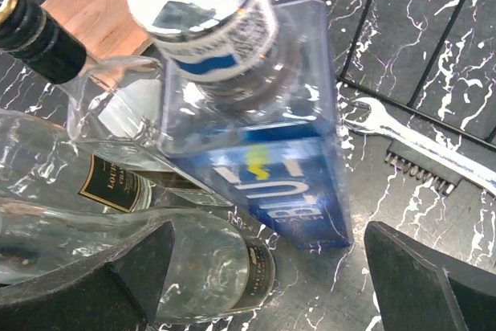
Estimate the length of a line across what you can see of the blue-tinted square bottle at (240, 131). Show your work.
Real size ≈ 5.8 cm
Edges: (157, 141), (338, 121)
Size in pixels = √((338 − 157)² + (141 − 121)²) = 182 px
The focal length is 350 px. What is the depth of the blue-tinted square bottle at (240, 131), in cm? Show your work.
Depth = focal length × real size ÷ size in pixels = 350 × 5.8 ÷ 182 = 11.2 cm
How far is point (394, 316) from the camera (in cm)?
11.4
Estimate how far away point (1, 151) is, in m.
0.258
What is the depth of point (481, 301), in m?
0.067
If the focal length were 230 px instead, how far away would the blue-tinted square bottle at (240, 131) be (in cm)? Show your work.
Depth = focal length × real size ÷ size in pixels = 230 × 5.8 ÷ 182 = 7.3 cm
